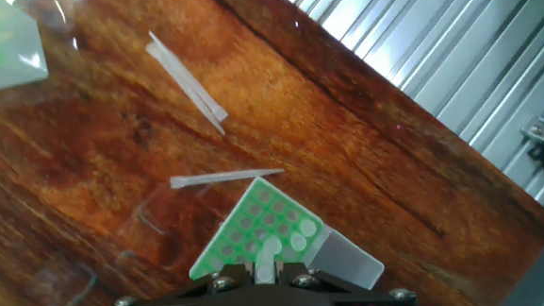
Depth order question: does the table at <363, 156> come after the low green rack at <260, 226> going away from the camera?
Yes.
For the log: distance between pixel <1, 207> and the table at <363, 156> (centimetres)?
Around 48.0 cm.
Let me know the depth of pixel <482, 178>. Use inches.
Around 23.6 in.
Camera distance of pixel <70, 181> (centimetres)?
Around 55.7 cm.
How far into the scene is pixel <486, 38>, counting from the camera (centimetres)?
Around 59.6 cm.
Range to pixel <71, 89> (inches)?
Around 21.9 in.
